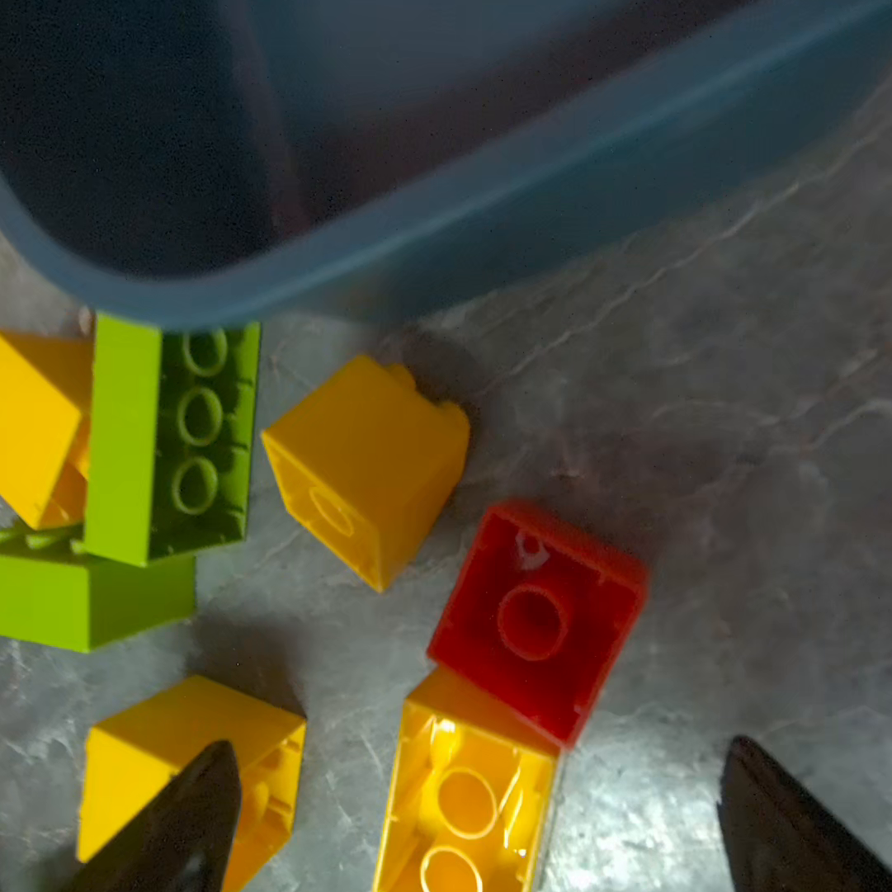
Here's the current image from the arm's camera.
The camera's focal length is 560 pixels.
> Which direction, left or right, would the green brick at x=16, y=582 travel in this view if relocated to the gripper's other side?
Right
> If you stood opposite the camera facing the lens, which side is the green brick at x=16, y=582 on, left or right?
Right
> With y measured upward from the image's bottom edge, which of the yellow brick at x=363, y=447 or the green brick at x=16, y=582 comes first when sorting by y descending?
The yellow brick
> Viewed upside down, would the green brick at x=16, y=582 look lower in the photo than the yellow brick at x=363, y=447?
No
